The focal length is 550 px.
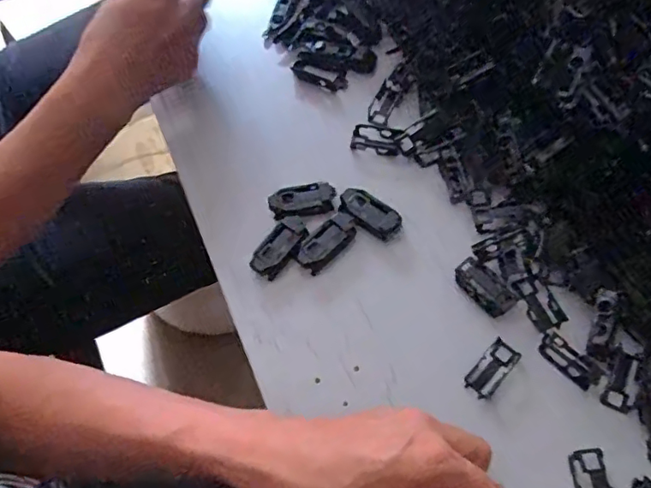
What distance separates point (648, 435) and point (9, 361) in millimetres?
391

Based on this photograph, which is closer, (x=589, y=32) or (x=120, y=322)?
(x=589, y=32)

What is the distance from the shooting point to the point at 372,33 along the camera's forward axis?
1.557 ft

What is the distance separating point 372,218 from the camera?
0.40 m

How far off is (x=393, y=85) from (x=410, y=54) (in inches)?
1.16

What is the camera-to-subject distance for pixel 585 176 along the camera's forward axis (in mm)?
375

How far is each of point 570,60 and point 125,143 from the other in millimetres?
709

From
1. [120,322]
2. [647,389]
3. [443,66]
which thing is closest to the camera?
[647,389]

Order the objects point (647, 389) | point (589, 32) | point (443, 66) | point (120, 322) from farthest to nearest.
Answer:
point (120, 322) > point (443, 66) > point (589, 32) > point (647, 389)

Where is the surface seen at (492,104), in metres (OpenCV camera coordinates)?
(0.123, -0.103, 0.402)

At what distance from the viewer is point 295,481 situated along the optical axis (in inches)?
10.41

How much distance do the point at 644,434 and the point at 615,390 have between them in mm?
29

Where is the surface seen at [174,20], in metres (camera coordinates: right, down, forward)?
(-0.112, -0.165, 0.405)

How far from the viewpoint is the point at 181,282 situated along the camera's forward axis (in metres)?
0.60

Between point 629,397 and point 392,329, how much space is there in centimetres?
15.2

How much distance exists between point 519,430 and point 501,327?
65 mm

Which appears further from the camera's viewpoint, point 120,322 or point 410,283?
point 120,322

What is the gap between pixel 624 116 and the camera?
365mm

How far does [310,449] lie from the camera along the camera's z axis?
277mm

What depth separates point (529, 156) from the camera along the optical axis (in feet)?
1.29

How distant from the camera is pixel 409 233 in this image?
403 mm

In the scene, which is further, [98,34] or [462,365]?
[98,34]

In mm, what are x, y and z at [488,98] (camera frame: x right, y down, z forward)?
(121, -108, 405)
